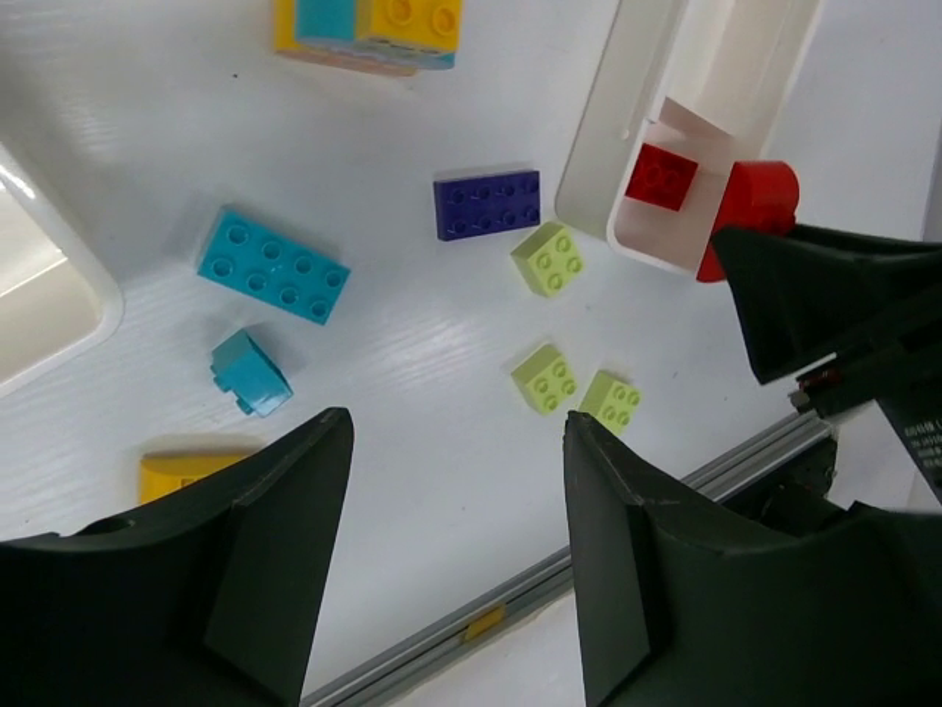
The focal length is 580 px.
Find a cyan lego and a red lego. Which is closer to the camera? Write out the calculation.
Cyan lego: pixel (250, 258), depth ~ 26.0 cm
Red lego: pixel (663, 177), depth ~ 35.7 cm
Depths: 26.0 < 35.7
Answer: cyan lego
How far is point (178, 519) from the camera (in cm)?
7.8
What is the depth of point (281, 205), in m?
0.28
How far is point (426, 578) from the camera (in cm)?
40.4
